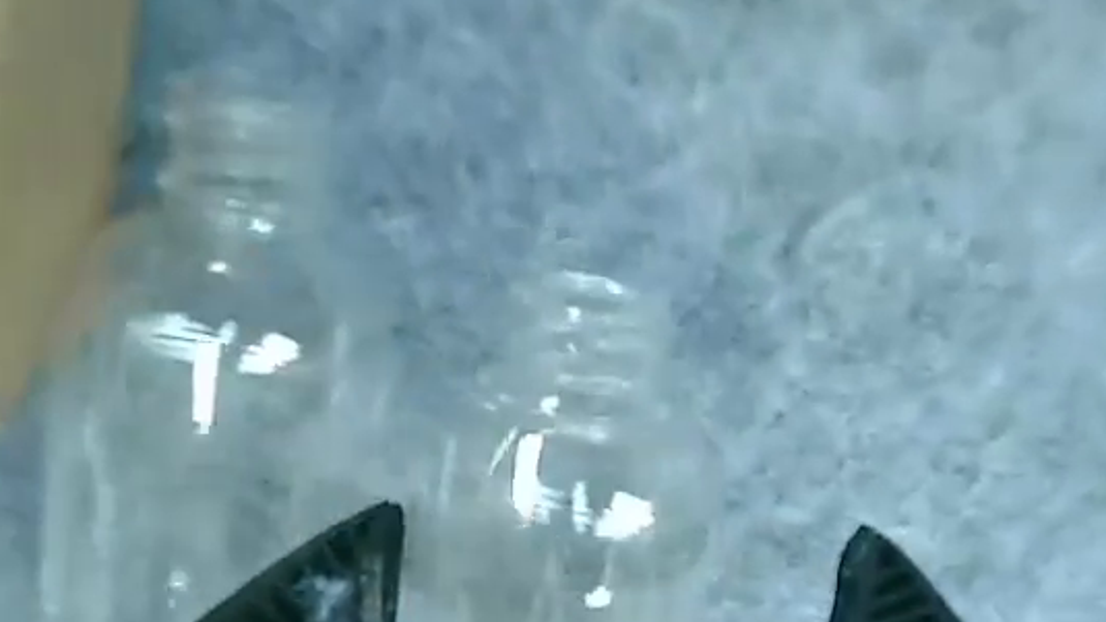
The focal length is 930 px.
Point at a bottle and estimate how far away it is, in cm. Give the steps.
Location: (182, 401)
Endpoints: (51, 386), (302, 447)
Span in the image = √((302 - 51)² + (447 - 386)²) = 258 px
Real span ≈ 3.8 cm
Distance = focal length × real span / span in the image = 930 × 3.8 / 258 = 13.7 cm
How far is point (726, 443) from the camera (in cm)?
14.0
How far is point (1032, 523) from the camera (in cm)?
14.4
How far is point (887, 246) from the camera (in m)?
0.126
